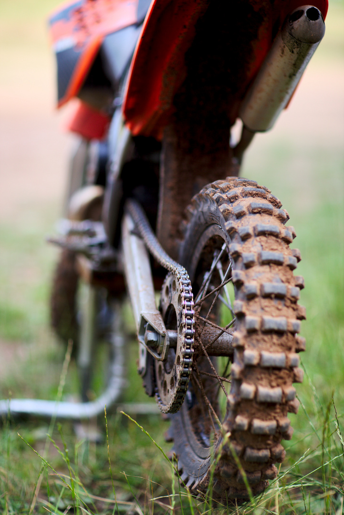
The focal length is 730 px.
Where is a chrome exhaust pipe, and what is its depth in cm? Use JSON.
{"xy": [282, 69], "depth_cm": 138.6}
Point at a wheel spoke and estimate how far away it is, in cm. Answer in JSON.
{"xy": [212, 366], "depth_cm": 129.7}
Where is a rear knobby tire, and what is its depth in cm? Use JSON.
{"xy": [250, 342], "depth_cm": 118.2}
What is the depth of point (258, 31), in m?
1.427
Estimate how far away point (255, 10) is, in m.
1.394
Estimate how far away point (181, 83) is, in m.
1.523
